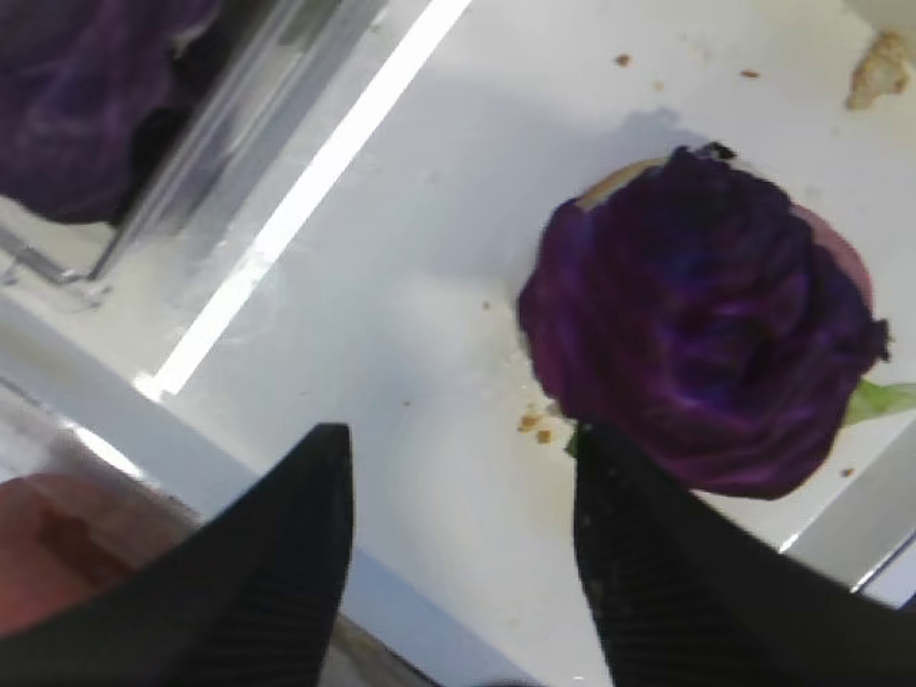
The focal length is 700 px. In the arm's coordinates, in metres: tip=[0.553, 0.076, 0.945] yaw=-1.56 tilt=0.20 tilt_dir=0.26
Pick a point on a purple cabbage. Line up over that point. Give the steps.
Purple cabbage: at (702, 315)
Going straight down, the gripper lands at: (476, 338)
Gap right in the image: about 0.056 m
Gap up in the image: about 0.015 m
Image right, in the arm's axes = (cos(yaw), sin(yaw)) = (cos(-1.56), sin(-1.56)) = (0.011, -1.000)
Image up, in the arm's axes = (-sin(yaw), cos(yaw)) = (1.000, 0.011)
Move = gap right * image right + gap up * image up = 0.056 * (0.011, -1.000) + 0.015 * (1.000, 0.011) = (0.016, -0.056) m
Target = tip + move = (0.553, 0.076) + (0.016, -0.056) = (0.569, 0.020) m
Length of the move = sqrt(0.016^2 + (-0.056)^2) = 0.058 m
Lined up already (within 0.02 m)? 0.058 >= 0.02, so no
